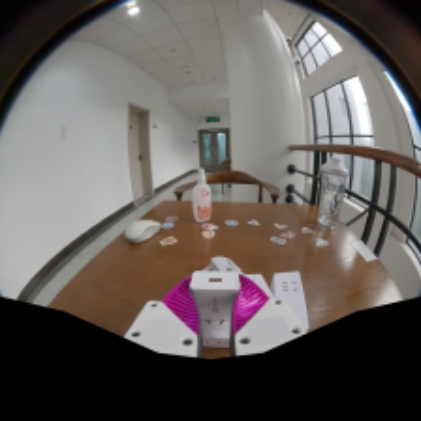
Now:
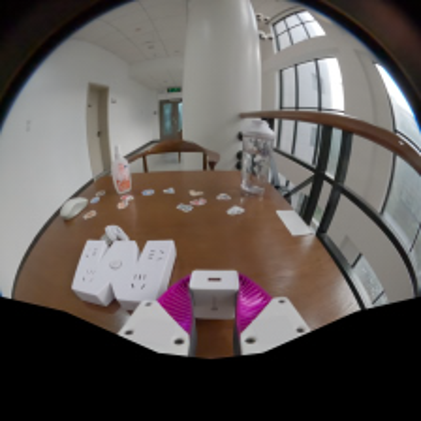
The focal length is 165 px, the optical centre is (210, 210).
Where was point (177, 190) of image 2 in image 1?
[262, 223]
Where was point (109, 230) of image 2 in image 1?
[218, 260]
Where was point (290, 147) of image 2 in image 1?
hidden
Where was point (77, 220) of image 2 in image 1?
[149, 245]
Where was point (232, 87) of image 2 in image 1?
[280, 118]
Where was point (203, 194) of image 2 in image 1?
[288, 227]
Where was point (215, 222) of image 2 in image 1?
[311, 254]
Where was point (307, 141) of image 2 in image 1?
hidden
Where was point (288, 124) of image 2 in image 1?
hidden
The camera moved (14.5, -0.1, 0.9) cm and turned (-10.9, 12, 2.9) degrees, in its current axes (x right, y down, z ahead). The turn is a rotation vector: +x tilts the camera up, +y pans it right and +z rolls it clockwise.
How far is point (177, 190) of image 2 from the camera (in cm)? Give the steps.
In image 1: (262, 223)
Lens distortion: small
Without the rotation = (262, 223) rotated by (10.9, -12, -2.9) degrees = (226, 190)
Disparity in x = 226 - 177 = 49 px
Pixels from centre = 226 - 210 = 16 px
Depth = (focal length · move right - pixels from centre · move ahead) / disparity = (165 · 14.5 - 16 · 0.9) / 49 = (2392.5 - 14.4) / 49 = 2378.1 / 49 = 48.5 cm
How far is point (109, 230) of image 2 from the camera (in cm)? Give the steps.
In image 1: (218, 260)
Lens distortion: too large to triangulate
Depth ≈ 25.7 cm
